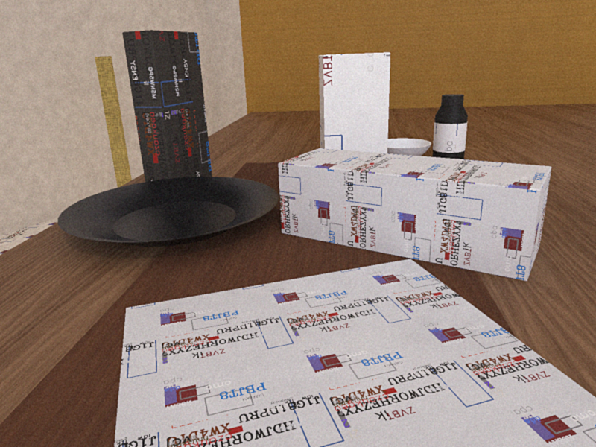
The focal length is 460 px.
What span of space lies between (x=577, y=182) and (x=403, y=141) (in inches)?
10.25

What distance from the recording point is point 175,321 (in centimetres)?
28.7

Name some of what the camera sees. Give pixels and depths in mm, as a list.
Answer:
- box (419, 207): 344 mm
- bowl (406, 144): 729 mm
- bottle (450, 128): 648 mm

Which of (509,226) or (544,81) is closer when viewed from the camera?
(509,226)

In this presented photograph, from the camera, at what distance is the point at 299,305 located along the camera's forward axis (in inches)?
11.77

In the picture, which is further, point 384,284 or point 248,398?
point 384,284

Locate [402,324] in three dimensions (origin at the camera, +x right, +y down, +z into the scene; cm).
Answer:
(6.2, 6.0, 27.4)

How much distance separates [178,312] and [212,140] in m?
0.674

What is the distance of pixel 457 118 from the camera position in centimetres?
64.3

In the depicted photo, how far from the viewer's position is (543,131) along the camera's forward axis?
0.882 metres

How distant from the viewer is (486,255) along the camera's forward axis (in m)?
0.328

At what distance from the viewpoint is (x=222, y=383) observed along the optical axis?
0.756ft

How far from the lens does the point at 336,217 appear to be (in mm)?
386

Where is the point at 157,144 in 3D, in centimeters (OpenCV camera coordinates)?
(-16.5, -9.3, 54.3)

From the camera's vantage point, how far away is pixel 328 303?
30.0cm

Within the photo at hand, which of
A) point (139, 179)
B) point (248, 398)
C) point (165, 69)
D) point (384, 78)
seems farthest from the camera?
point (139, 179)

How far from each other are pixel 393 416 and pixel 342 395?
0.085 ft

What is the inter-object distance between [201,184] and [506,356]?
0.388 metres
